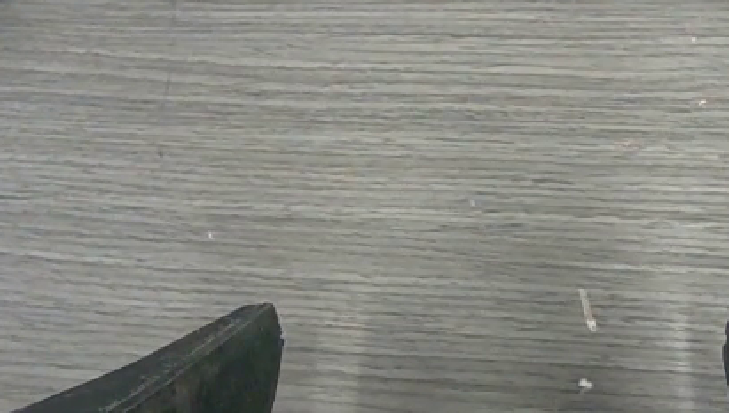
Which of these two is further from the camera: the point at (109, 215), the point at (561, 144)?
the point at (109, 215)
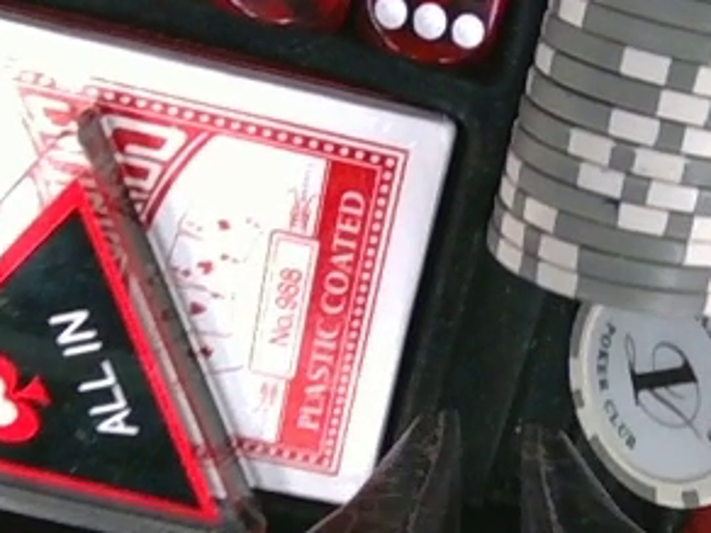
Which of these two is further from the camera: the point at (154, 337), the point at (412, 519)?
the point at (154, 337)
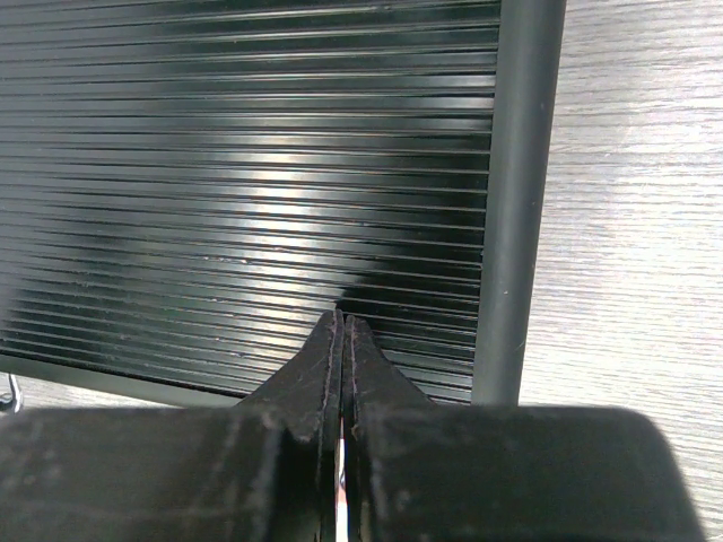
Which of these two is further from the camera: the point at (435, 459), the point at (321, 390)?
the point at (321, 390)
